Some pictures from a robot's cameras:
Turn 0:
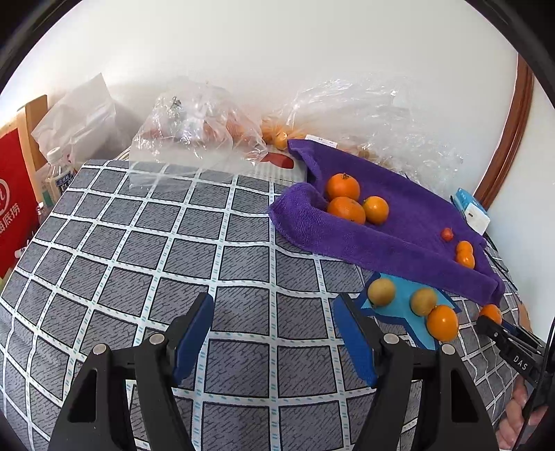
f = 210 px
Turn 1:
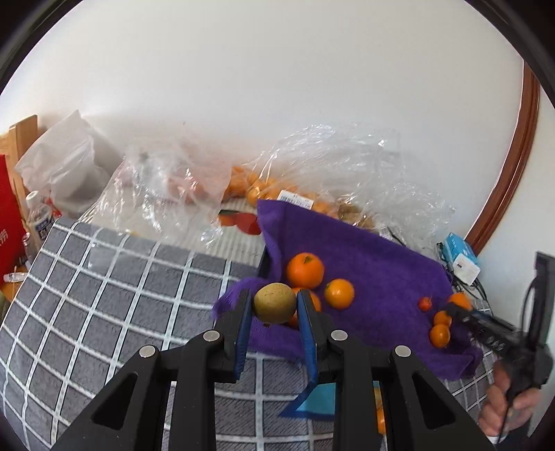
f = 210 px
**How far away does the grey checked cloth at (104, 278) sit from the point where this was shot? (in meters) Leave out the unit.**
0.168

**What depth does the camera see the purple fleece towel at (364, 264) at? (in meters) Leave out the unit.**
0.305

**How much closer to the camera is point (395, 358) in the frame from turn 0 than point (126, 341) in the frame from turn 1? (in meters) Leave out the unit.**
0.078

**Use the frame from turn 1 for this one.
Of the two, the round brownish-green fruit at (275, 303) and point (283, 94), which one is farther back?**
point (283, 94)

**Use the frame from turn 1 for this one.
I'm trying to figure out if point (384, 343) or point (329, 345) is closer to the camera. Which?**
point (329, 345)

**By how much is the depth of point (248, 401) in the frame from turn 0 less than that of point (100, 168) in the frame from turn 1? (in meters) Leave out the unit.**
0.242

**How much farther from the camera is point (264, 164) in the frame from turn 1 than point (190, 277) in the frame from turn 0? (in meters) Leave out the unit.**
0.202

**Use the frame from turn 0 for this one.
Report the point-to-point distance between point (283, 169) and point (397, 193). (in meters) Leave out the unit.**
0.205

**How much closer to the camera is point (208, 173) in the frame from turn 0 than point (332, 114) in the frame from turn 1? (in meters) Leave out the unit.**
0.117

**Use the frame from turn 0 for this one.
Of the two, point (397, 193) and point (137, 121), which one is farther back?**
point (137, 121)

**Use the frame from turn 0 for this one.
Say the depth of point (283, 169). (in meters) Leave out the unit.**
0.298

